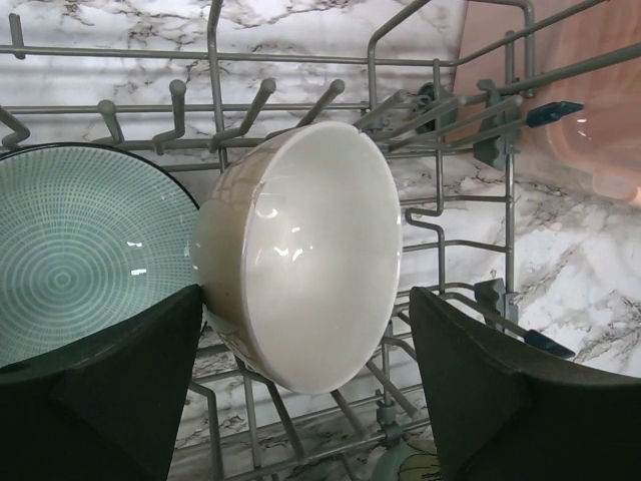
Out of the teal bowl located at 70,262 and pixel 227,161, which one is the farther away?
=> Pixel 227,161.
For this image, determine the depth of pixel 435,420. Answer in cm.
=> 11.6 cm.
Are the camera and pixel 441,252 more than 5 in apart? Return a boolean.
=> True
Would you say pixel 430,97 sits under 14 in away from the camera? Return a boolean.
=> True
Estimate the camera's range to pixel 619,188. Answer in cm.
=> 20.5 cm.
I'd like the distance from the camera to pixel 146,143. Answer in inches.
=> 8.9 in.
